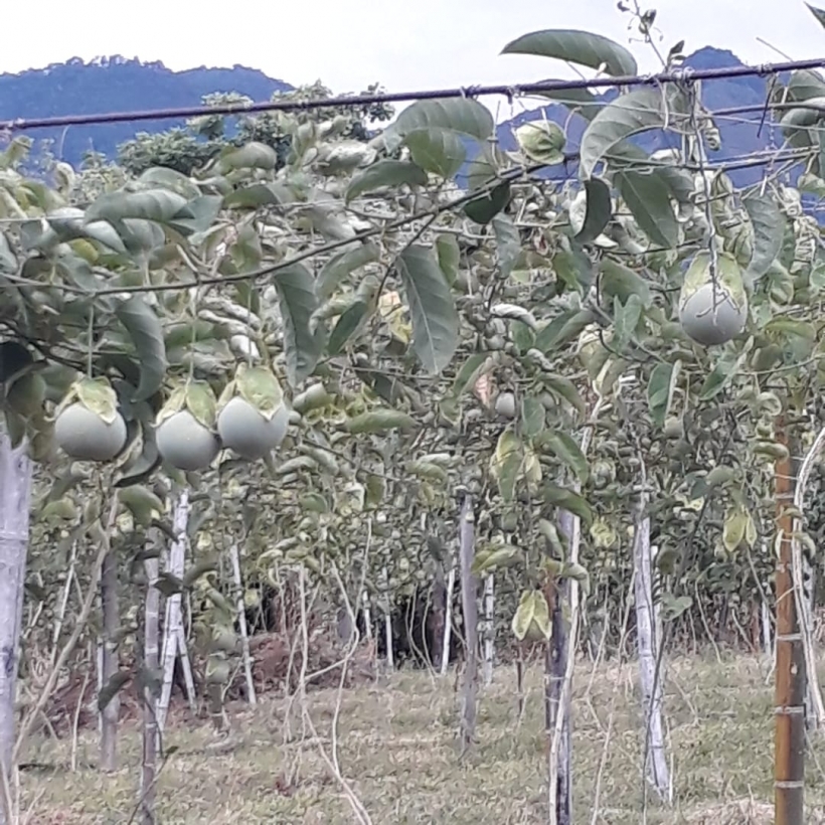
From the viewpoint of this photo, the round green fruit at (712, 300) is 1.90 m away.
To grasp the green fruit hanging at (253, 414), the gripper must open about 0.07 m.
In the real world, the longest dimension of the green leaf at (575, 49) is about 0.14 m.
